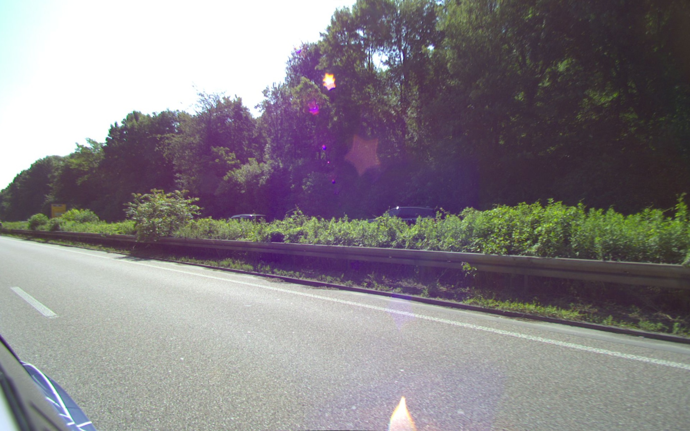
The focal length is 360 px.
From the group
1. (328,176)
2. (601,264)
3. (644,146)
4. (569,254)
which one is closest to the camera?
(601,264)

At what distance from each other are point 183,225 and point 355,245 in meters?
10.2

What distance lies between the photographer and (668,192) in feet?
56.6

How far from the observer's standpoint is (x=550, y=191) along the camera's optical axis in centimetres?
2088

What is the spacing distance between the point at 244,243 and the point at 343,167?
20.1 meters

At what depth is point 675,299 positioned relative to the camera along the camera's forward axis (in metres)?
4.91

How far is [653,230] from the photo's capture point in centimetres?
577

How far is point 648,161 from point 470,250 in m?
17.6

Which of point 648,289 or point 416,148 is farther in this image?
point 416,148

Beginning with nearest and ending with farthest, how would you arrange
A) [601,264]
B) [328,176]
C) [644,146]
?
[601,264], [644,146], [328,176]

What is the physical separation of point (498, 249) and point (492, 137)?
16.0 meters

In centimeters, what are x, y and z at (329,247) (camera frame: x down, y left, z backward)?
(82, 26, -905)

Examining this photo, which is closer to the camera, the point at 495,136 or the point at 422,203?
the point at 495,136

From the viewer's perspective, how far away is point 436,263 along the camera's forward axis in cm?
686

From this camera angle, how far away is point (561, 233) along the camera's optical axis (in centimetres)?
601

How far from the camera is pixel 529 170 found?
21.4 m

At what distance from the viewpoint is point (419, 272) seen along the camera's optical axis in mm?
7479

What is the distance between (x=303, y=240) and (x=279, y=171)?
2694cm

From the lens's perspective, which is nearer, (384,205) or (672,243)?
(672,243)

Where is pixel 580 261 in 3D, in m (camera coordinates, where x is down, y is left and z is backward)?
(0.68, -3.55, -5.29)

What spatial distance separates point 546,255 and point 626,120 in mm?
18698

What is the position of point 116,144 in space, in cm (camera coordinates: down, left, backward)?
(-1291, 4235, -6817)

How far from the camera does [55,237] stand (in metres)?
27.6
